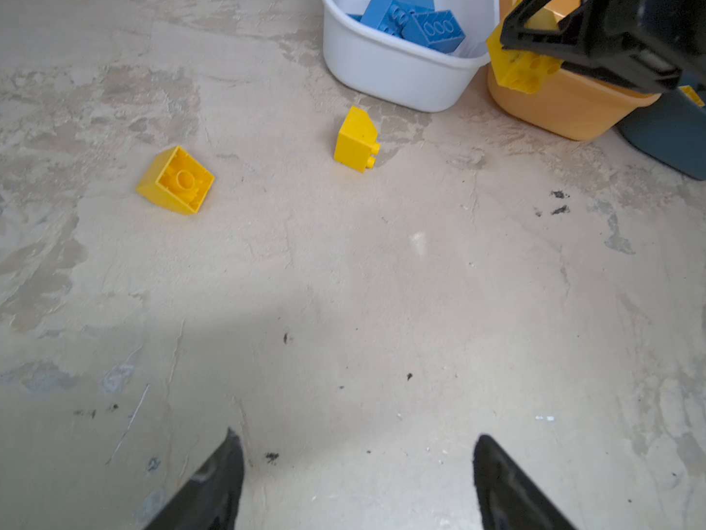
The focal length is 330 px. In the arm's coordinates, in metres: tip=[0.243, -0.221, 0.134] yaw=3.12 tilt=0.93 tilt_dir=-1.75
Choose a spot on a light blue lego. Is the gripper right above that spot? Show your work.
Light blue lego: at (432, 28)
Spot straight below the gripper: (313, 442)
Offset right in the image ~ 0.093 m
Offset up in the image ~ 0.334 m
Image right, in the arm's axes = (cos(yaw), sin(yaw)) = (cos(3.12), sin(3.12)) = (-1.000, 0.022)
Image up, in the arm's axes = (-sin(yaw), cos(yaw)) = (-0.022, -1.000)
Move = offset right * image right + offset up * image up = 0.093 * (-1.000, 0.022) + 0.334 * (-0.022, -1.000) = (-0.100, -0.332) m
Goal = tip + move = (0.243, -0.221) + (-0.100, -0.332) = (0.143, -0.553) m
Distance to move = sqrt((-0.100)**2 + (-0.332)**2) = 0.347 m
Lined up (within 0.02 m)? 0.347 >= 0.02, so no
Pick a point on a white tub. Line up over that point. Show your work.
White tub: at (419, 77)
Spot straight below the gripper: (313, 442)
Offset right in the image ~ 0.072 m
Offset up in the image ~ 0.264 m
Image right, in the arm's axes = (cos(yaw), sin(yaw)) = (cos(3.12), sin(3.12)) = (-1.000, 0.022)
Image up, in the arm's axes = (-sin(yaw), cos(yaw)) = (-0.022, -1.000)
Move = offset right * image right + offset up * image up = 0.072 * (-1.000, 0.022) + 0.264 * (-0.022, -1.000) = (-0.078, -0.262) m
Goal = tip + move = (0.243, -0.221) + (-0.078, -0.262) = (0.165, -0.483) m
Distance to move = sqrt((-0.078)**2 + (-0.262)**2) = 0.273 m
Lined up before the move (within 0.02 m)? 0.273 >= 0.02, so no
